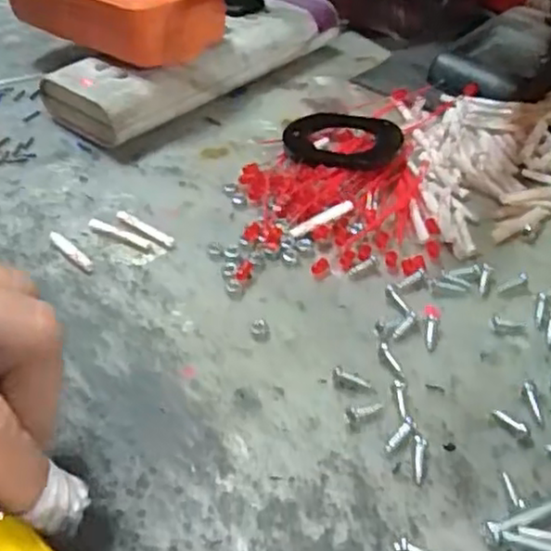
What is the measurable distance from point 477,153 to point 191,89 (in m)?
0.15

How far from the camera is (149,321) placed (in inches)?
10.49

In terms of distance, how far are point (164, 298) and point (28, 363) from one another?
0.10 meters

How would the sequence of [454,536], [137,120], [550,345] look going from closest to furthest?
[454,536]
[550,345]
[137,120]

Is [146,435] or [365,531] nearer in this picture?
[365,531]

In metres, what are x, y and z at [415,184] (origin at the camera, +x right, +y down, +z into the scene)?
(0.065, -0.042, 0.323)

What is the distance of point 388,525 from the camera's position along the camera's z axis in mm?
207

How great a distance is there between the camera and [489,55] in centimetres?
41.1

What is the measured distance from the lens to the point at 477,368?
250 mm

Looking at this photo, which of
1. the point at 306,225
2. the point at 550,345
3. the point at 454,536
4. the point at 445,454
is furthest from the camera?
the point at 306,225

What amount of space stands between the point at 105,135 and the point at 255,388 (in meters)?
0.17

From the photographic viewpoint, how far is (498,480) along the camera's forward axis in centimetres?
21.6

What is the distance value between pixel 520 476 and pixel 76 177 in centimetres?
23.3

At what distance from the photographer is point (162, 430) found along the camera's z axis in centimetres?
23.0

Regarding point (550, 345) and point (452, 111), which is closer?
point (550, 345)

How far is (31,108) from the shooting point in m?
0.38

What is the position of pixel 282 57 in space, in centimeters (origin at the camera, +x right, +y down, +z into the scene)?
(0.4, -12.6, 40.1)

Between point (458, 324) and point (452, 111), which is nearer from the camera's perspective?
point (458, 324)

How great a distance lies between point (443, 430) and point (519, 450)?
0.02 metres

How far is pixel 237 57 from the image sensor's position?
369 mm

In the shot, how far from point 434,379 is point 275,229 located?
0.309 feet

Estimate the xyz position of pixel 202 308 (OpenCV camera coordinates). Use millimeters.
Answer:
(-28, 13, 271)

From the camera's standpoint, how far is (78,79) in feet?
1.14
